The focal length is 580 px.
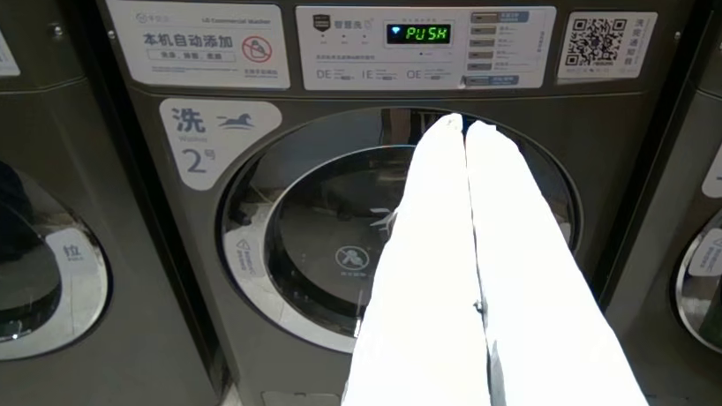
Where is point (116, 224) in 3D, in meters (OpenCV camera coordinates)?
(-0.355, 0.030, 0.889)

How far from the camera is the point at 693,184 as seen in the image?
0.756m

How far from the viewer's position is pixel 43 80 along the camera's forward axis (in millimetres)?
712

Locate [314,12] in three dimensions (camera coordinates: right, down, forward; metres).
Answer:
(-0.047, -0.202, 0.611)

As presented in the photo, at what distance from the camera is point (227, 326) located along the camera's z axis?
40.97 inches

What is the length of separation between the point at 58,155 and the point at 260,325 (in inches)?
16.67

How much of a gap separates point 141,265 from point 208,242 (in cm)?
14.8

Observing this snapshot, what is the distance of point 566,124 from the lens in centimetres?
71.3

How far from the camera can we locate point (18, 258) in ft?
3.072

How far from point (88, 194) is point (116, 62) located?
22.6 cm

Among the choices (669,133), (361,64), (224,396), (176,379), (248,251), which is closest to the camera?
(361,64)

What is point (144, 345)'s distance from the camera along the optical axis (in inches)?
43.29

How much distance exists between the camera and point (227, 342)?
1085 millimetres

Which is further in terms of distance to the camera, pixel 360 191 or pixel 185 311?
pixel 185 311

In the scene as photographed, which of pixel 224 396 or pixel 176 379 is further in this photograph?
pixel 224 396

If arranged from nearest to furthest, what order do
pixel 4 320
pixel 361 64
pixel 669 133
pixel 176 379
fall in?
pixel 361 64 < pixel 669 133 < pixel 4 320 < pixel 176 379

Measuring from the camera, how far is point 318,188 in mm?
815

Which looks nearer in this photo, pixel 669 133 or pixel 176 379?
pixel 669 133

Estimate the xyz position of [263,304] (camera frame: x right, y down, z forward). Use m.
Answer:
(-0.155, 0.165, 0.974)

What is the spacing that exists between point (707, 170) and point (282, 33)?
576 millimetres

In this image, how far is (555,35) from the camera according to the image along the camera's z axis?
624mm

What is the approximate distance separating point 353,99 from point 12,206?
1.710ft

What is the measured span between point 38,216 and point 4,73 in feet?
0.793
